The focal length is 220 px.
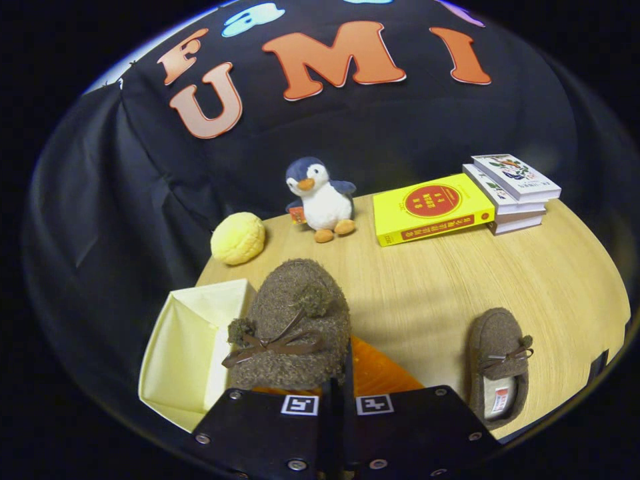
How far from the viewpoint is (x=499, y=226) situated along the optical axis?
0.35m

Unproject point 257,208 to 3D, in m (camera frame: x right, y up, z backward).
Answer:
(-0.274, 0.160, -0.925)

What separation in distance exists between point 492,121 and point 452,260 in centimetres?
57.9

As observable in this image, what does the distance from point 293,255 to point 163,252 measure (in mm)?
722

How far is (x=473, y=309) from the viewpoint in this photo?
0.28 meters

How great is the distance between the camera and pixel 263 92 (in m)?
0.52

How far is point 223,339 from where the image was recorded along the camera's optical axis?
14.53 inches

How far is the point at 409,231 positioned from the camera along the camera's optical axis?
16.62 inches

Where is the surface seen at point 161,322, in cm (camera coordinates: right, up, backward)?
(-28.2, -15.8, -28.1)

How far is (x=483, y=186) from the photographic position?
410 mm

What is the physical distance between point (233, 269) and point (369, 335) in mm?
437

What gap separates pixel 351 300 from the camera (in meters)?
0.39

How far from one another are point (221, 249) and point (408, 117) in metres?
0.69

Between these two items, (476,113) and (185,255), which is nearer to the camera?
(476,113)

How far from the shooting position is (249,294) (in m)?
0.26

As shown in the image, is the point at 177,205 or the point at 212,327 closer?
the point at 212,327

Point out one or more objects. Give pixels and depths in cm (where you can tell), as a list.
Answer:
- yellow bun-like ball (237, 238): 54.5 cm
- shoe (293, 327)
- yellow book (431, 208): 42.8 cm
- plush penguin (318, 199): 50.8 cm
- box (193, 347): 31.5 cm

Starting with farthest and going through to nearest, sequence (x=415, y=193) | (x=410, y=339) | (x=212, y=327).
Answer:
(x=415, y=193)
(x=212, y=327)
(x=410, y=339)
